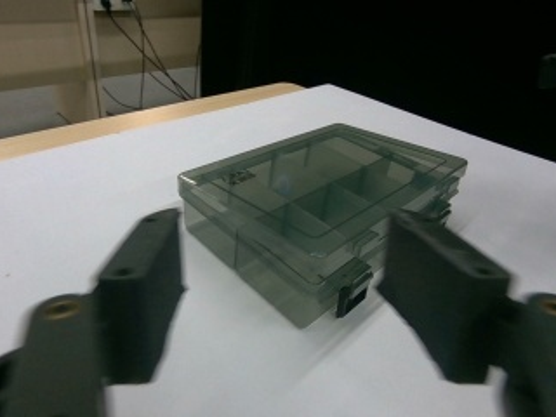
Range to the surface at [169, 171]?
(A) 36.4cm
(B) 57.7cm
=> A
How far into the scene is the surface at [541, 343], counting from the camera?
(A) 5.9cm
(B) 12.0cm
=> A
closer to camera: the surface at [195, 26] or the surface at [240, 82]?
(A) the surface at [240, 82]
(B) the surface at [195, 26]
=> A
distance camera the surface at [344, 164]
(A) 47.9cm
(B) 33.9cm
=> B
